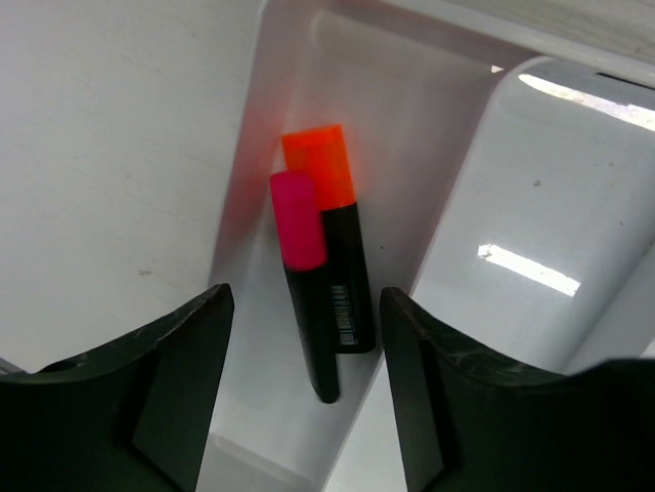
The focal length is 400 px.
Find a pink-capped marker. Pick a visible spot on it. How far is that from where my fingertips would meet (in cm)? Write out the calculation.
Where the fingertips would meet: at (305, 295), depth ~ 14.9 cm
Pink-capped marker: at (297, 212), depth ~ 15.8 cm
Ahead = object depth - fingertip depth = 15.8 - 14.9 = 0.9 cm
Right of the fingertips ~ -0.4 cm
Down from the fingertips ~ -3.1 cm
Total distance = sqrt(ahead**2 + right**2 + down**2) = sqrt(0.9**2 + (-0.4)**2 + (-3.1)**2) = 3.3 cm
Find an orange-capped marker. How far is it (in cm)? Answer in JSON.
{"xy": [314, 151], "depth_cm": 15.6}
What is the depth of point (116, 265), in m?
0.234
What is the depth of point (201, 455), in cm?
11.4
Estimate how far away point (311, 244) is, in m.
0.162
